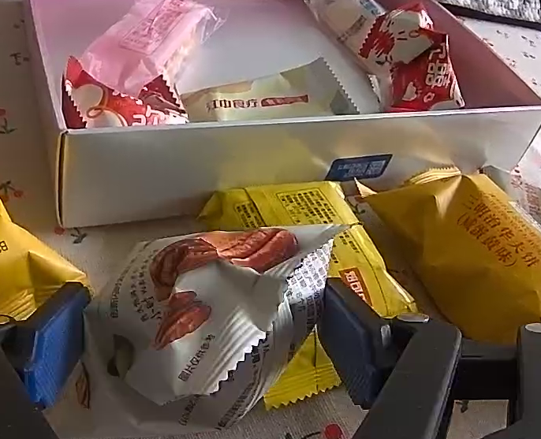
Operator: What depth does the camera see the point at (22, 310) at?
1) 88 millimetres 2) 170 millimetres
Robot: 2) 170 millimetres
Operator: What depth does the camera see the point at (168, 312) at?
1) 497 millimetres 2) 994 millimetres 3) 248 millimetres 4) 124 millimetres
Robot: 4) 124 millimetres
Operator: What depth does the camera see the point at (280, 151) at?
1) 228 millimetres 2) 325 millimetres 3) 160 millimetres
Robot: 1) 228 millimetres
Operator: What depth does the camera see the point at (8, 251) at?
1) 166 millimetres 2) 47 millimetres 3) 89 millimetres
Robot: 1) 166 millimetres
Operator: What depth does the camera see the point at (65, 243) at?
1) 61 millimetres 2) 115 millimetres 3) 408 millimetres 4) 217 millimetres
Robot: 4) 217 millimetres
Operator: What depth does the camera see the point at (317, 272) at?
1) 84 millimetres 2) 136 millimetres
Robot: 2) 136 millimetres
